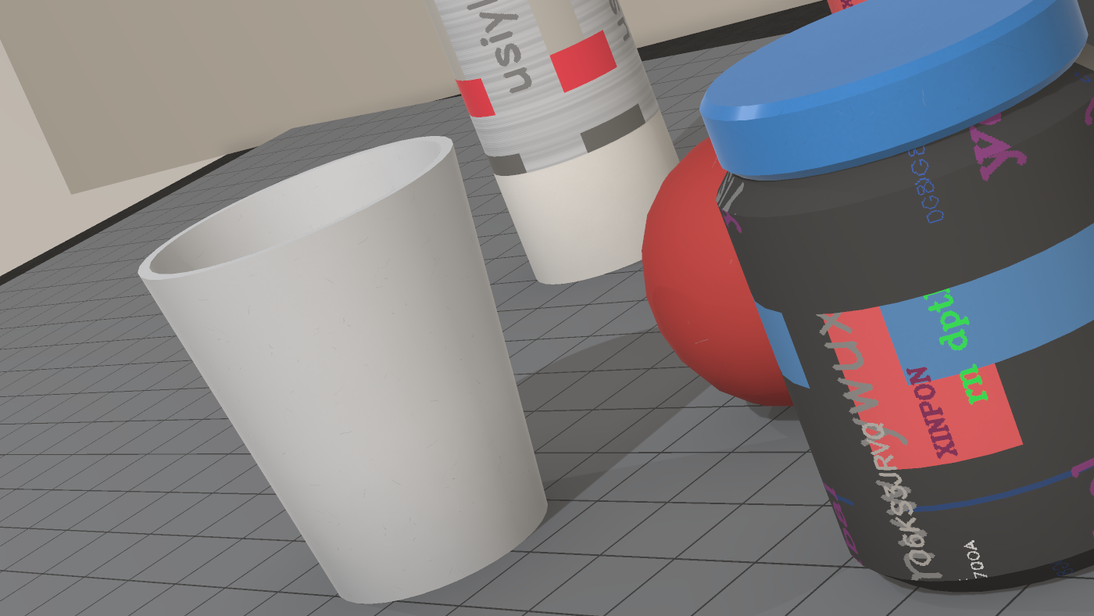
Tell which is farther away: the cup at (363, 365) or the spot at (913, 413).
The cup at (363, 365)
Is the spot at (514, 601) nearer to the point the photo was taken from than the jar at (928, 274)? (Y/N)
N
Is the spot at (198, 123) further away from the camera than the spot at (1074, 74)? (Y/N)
Y
